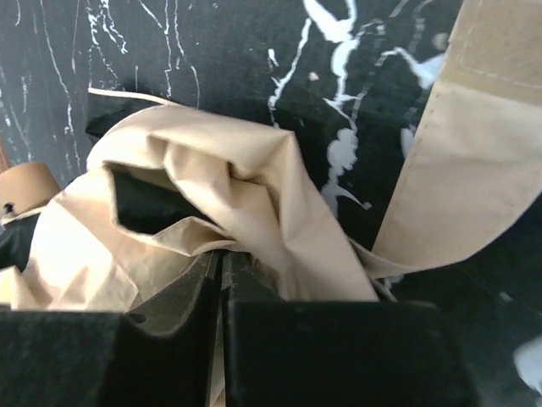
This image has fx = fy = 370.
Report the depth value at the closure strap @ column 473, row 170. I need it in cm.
9.2 cm.
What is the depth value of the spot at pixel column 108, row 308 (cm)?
11.7 cm.
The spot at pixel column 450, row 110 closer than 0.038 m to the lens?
No.
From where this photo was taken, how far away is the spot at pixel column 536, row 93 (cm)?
7.9 cm.
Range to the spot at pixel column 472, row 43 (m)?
0.082 m.
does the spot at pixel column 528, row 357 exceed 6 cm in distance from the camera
Yes.
